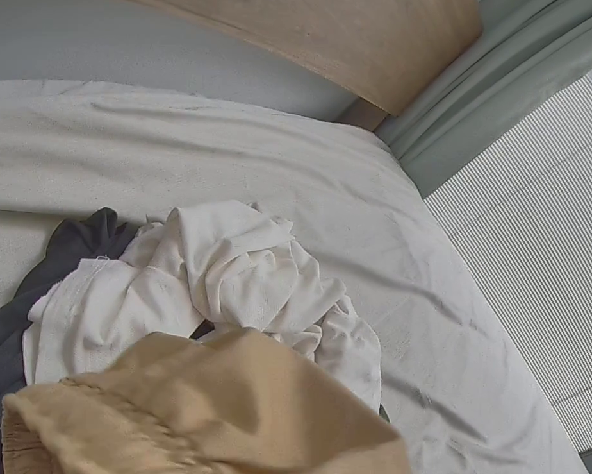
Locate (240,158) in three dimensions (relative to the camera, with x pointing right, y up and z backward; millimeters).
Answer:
(-79, 110, -491)

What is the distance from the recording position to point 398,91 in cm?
94.3

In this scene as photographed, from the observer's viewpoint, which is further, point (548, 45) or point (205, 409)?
point (548, 45)

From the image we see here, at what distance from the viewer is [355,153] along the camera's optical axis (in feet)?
2.71

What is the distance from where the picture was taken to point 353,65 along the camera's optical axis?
2.423ft

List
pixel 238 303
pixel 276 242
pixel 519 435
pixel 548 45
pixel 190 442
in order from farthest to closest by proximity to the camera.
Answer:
pixel 548 45 → pixel 519 435 → pixel 276 242 → pixel 238 303 → pixel 190 442

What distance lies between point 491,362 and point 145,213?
75.2 cm

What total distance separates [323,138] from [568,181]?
84.7 cm

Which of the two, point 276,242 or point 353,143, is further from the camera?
point 353,143

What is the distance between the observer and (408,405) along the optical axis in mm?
376

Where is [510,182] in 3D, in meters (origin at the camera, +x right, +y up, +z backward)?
(0.719, 0.231, -1.018)

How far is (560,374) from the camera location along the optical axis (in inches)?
35.92

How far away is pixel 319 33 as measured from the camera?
60.5cm

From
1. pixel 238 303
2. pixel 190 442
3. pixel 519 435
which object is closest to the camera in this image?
pixel 190 442

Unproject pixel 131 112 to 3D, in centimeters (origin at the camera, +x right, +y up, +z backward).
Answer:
(-19.9, 15.3, -40.3)

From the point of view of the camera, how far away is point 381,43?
2.374ft

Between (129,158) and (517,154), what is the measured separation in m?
1.13

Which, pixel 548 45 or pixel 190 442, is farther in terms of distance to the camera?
pixel 548 45

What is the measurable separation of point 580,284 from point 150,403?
128.3cm

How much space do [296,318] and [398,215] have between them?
586 millimetres

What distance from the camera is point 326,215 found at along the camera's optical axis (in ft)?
1.79

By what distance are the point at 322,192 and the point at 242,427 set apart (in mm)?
498

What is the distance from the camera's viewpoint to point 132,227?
0.970 ft
